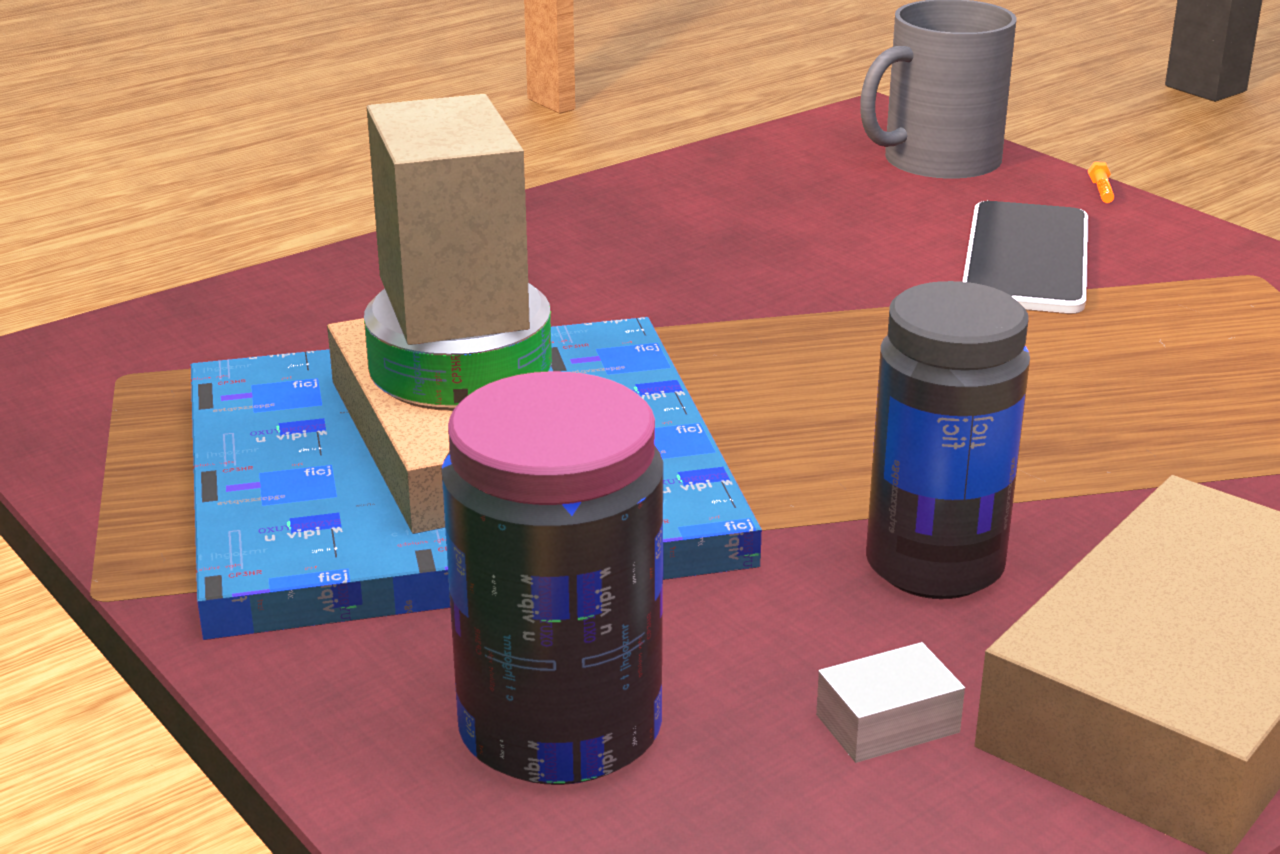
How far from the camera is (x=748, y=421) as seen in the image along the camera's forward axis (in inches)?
35.87

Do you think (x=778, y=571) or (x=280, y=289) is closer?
(x=778, y=571)

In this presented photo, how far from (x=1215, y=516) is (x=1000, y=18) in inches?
21.74

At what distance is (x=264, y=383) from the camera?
35.53 inches

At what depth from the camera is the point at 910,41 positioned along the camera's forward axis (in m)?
1.171

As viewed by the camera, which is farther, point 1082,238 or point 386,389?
point 1082,238

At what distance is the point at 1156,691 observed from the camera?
0.644 metres

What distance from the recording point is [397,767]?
67.9 centimetres

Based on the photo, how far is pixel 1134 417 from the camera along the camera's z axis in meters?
0.914

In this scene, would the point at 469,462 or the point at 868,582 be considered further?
the point at 868,582

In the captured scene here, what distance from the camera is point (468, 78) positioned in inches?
132.85

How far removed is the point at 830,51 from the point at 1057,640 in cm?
296.5

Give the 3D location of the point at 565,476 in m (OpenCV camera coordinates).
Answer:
(-0.025, 0.017, 0.602)

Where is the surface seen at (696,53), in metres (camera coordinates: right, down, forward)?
(0.110, -0.726, 3.504)

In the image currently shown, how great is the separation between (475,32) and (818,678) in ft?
10.121

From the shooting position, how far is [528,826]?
65.1 cm

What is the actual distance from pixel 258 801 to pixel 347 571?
0.383 ft
